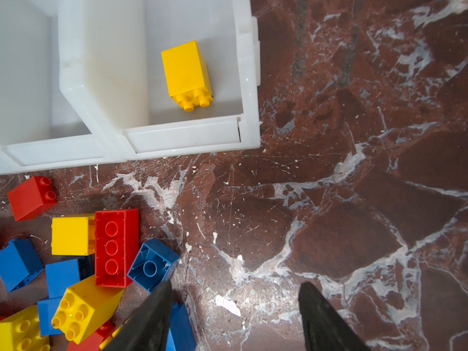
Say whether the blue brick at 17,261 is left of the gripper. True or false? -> true
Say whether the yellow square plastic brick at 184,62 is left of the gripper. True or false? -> true
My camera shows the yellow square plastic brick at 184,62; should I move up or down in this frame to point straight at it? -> up
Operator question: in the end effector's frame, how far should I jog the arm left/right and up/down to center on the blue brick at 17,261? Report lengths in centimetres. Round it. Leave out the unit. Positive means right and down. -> -22, 9
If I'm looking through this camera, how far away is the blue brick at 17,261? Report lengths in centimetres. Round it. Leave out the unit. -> 21
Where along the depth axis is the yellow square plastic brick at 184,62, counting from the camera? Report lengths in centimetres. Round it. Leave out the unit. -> 17
